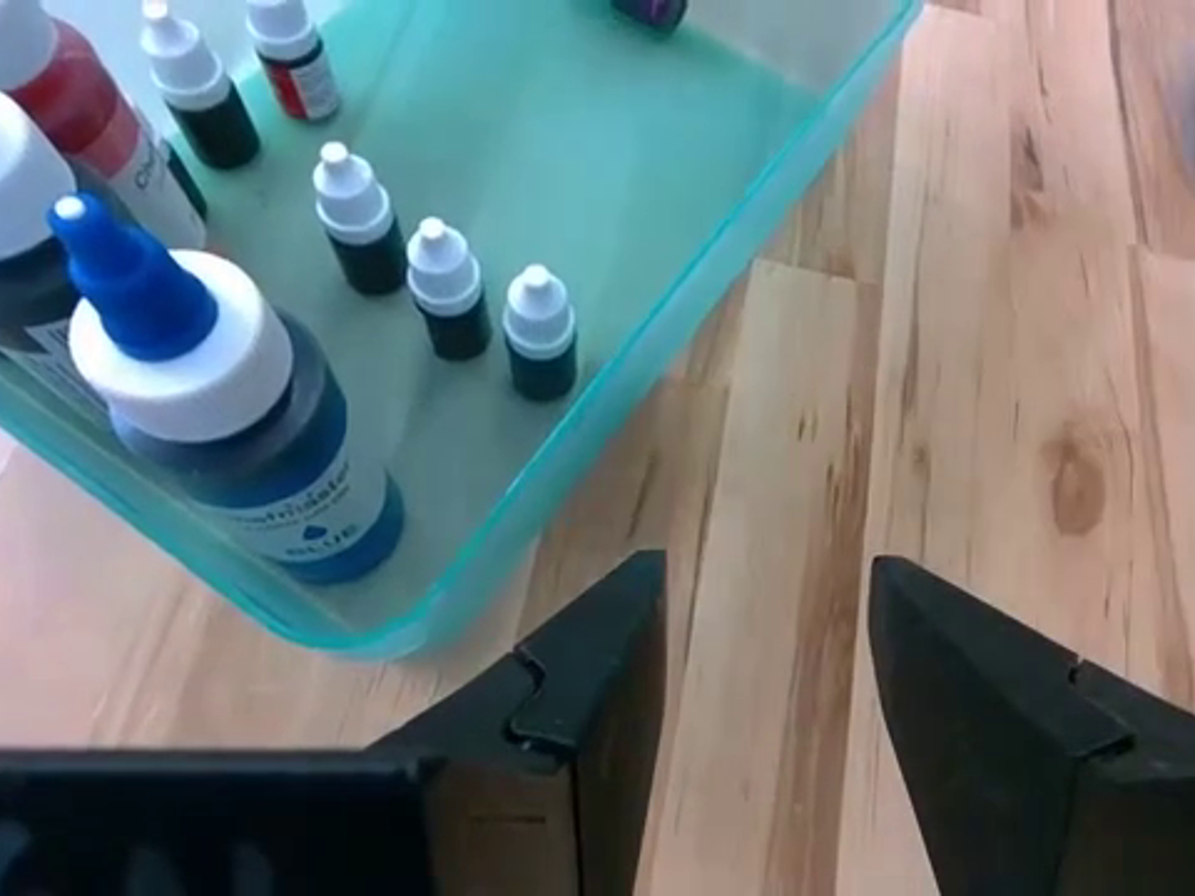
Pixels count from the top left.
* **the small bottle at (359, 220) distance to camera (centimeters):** 21.4
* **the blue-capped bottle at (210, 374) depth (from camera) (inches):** 4.9
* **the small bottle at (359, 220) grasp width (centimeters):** 1.8
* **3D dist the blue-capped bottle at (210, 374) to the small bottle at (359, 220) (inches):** 4.1
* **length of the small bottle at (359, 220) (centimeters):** 4.6
